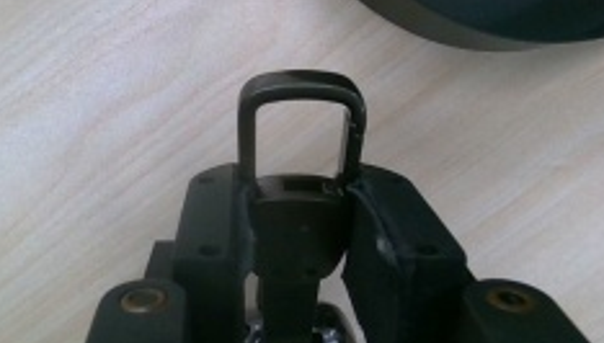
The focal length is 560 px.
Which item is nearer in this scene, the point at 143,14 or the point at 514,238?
the point at 143,14

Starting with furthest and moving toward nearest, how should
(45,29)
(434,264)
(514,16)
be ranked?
1. (514,16)
2. (45,29)
3. (434,264)

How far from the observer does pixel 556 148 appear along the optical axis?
0.19 m

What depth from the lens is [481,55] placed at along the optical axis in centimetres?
18.5

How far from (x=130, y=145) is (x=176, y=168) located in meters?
0.02

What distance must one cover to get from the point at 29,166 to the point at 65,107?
0.02 metres

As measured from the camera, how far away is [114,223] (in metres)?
0.17

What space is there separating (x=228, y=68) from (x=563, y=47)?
4.26 inches

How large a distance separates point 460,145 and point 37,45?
5.36 inches

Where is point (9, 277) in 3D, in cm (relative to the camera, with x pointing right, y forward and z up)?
(-9.3, 16.8, -3.4)

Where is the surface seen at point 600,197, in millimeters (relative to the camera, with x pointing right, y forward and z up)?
(99, 198, -9)

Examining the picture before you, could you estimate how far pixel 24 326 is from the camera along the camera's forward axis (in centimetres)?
17.1

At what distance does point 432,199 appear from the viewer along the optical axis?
188mm

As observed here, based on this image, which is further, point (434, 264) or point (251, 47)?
point (251, 47)

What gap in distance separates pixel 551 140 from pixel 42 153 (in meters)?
0.16

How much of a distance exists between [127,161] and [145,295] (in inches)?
4.24

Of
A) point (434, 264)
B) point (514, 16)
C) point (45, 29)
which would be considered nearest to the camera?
point (434, 264)

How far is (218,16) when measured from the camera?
169 mm

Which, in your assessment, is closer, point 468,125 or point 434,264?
point 434,264

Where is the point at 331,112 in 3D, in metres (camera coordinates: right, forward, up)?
(0.009, 0.179, 0.019)

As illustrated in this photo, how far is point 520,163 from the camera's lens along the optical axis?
0.19 metres

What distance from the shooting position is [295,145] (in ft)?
0.58

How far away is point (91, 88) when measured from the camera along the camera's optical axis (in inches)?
6.51
